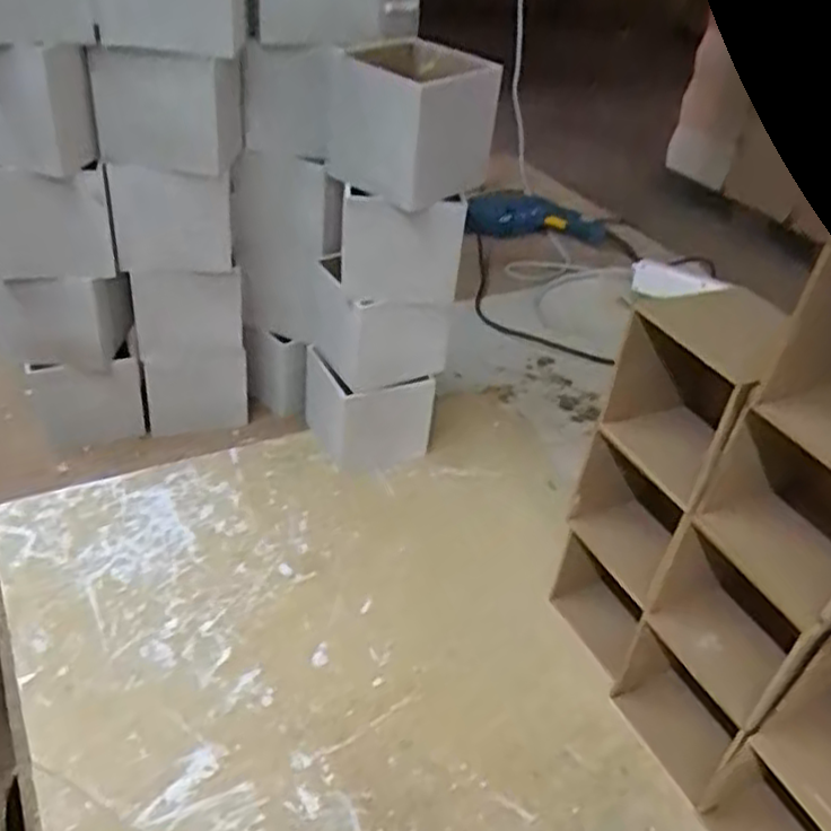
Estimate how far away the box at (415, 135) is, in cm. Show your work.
Edge pixels: (328, 125), (495, 125)
Real size ≈ 16.1 cm
Size in pixels = 495 - 328 = 167 px
Focal length ≈ 780 px
Depth = focal length × real size / size in pixels = 780 × 16.1 / 167 = 75.2 cm
